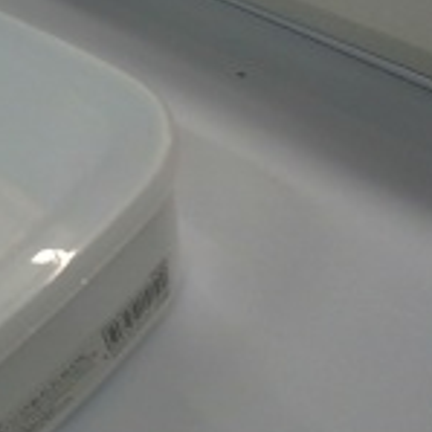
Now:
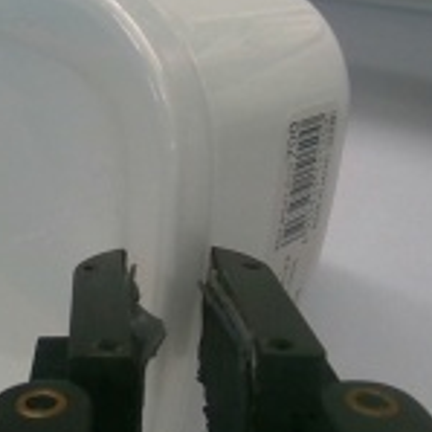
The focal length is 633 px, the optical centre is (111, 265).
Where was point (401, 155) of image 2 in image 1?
[280, 163]
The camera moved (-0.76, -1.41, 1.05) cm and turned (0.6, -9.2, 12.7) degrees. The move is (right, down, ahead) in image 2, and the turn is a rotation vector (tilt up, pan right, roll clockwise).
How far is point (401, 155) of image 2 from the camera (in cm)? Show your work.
Match in image 1: (280, 163)
Lens distortion: small
With the camera's turn undone = (280, 163) rotated by (-0.6, 9.2, -12.7) degrees = (365, 116)
Shift in y = 116 - 155 = -39 px
Pixels from centre = 116 - 265 = -149 px
Depth = (focal length * move down - pixels from centre * move ahead) / shift = (633 * (-1.41) - (-149) * 1.05) / (-39) = (-892.53 - (-156.45)) / (-39) = -736.08 / (-39) = 18.9 cm
